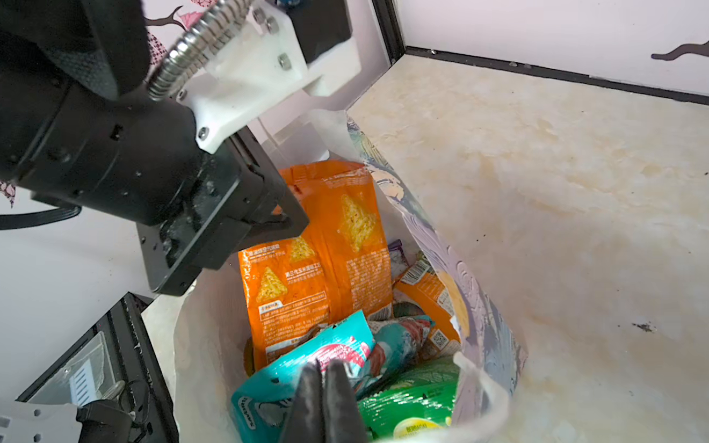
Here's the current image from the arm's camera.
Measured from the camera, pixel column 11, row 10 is 8 cm away.
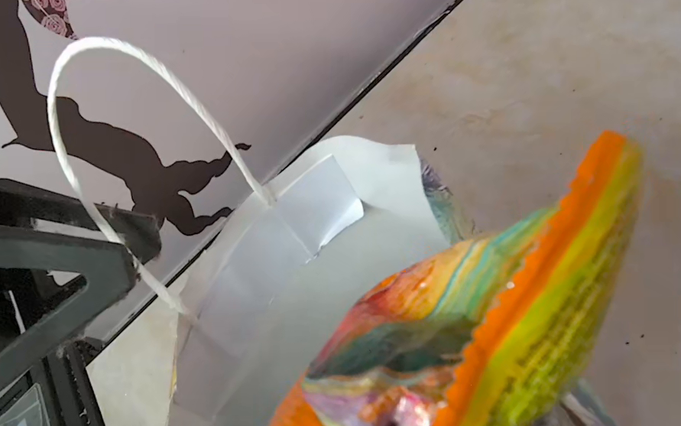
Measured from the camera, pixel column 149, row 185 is 60 cm away.
